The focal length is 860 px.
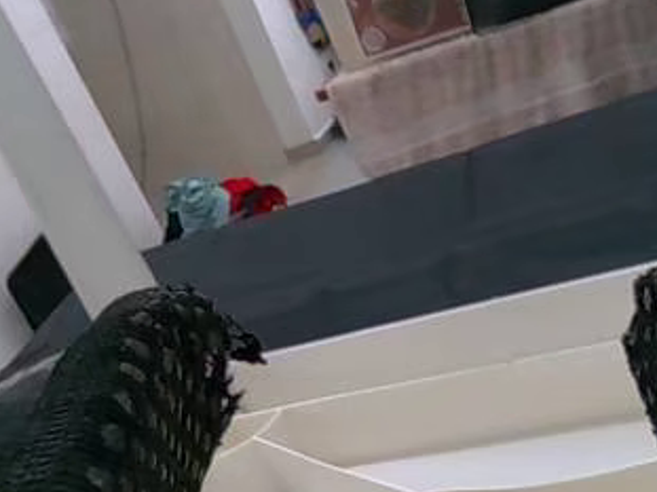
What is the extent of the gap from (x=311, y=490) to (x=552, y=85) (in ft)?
2.665

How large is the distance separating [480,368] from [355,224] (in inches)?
12.64

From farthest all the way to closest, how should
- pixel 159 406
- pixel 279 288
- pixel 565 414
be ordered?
pixel 279 288 → pixel 565 414 → pixel 159 406

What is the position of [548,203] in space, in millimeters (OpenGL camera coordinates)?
(136, 26, -527)

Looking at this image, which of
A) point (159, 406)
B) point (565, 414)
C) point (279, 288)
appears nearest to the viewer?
point (159, 406)

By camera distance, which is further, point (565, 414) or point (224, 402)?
point (565, 414)

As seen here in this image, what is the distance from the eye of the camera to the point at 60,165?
1.193ft

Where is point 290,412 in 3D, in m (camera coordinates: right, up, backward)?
(-0.016, -0.070, -0.352)

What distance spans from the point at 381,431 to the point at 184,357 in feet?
0.835

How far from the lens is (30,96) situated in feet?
1.158

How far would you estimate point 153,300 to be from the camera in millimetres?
92

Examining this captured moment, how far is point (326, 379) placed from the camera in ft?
1.184

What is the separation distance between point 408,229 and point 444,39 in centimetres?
55.0

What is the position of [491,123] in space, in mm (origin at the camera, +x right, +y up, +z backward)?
(205, 155, -1079)

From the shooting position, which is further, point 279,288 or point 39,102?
point 279,288

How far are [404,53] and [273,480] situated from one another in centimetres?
82.2

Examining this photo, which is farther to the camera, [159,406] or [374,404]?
[374,404]

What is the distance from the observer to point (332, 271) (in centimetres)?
56.6

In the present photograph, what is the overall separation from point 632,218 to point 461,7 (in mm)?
636

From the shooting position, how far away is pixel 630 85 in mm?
1013

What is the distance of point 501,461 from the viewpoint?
1.002 feet

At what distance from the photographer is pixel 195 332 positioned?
0.095m

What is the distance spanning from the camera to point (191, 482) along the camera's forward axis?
89mm
